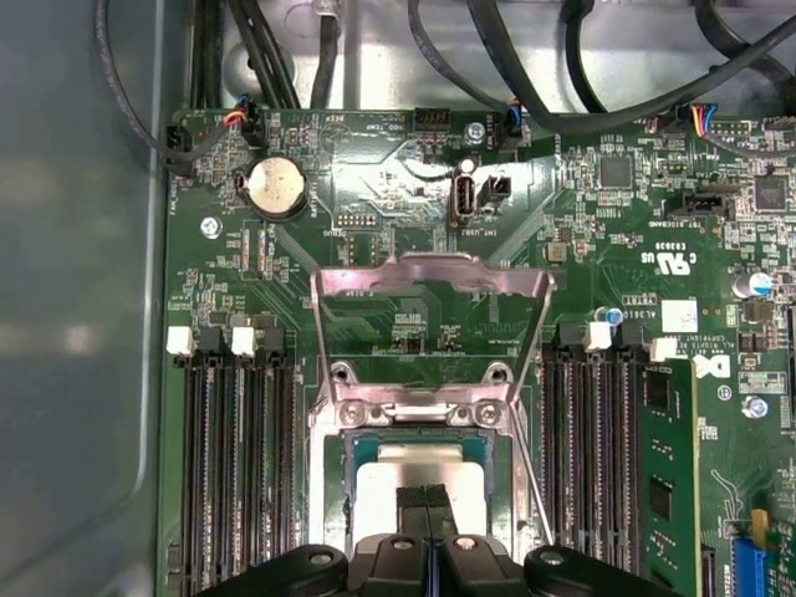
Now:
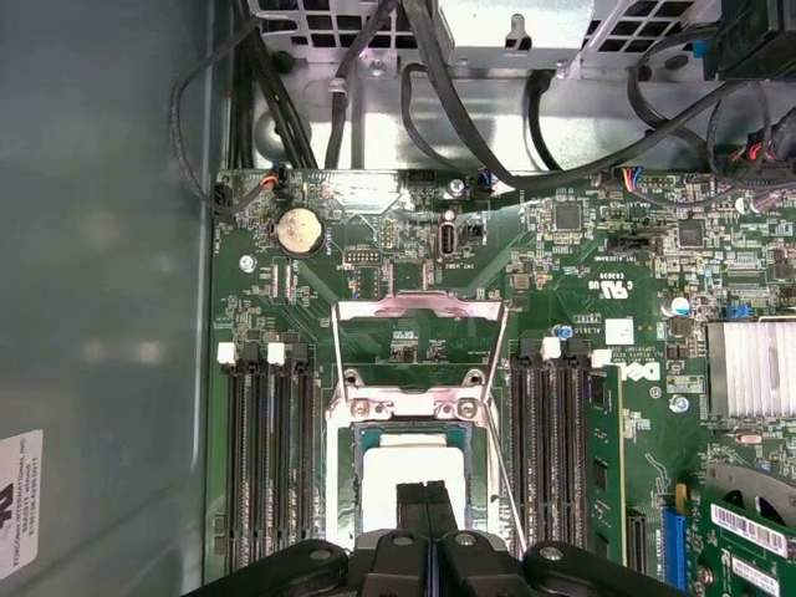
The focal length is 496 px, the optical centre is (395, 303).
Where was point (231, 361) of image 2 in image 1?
[186, 350]
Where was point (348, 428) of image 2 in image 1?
[338, 436]
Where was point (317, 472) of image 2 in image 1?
[298, 491]
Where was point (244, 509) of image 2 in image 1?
[205, 537]
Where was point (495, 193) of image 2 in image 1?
[524, 140]
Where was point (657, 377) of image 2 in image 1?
[726, 374]
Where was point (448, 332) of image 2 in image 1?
[464, 316]
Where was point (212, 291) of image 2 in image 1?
[166, 263]
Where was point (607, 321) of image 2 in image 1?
[664, 303]
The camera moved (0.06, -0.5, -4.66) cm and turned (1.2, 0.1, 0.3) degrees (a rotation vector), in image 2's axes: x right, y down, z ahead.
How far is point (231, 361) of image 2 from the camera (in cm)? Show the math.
Match in image 1: (186, 350)
Lens distortion: small
With the camera's turn undone = (186, 350) rotated by (-1.2, -0.1, -0.3) degrees = (185, 362)
Parallax in x = 185 - 231 = -46 px
Pixels from centre = 185 - 395 = -210 px
Depth = (focal length · move right - pixels from centre · move ahead) / parallax = (496 · 0.06 - (-210) · (-4.66)) / (-46) = (29.76 - 978.6) / (-46) = -948.84 / (-46) = 20.6 cm
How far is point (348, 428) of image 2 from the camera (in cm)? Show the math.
Match in image 1: (338, 436)
Lens distortion: small
With the camera's turn undone = (338, 436) rotated by (-1.2, -0.1, -0.3) degrees = (338, 448)
Parallax in y = 448 - 428 = 20 px
Pixels from centre = 448 - 303 = 145 px
Depth = (focal length · move down - pixels from centre · move ahead) / parallax = (496 · (-0.5) - 145 · (-4.66)) / 20 = (-248 - (-675.7)) / 20 = 427.7 / 20 = 21.4 cm
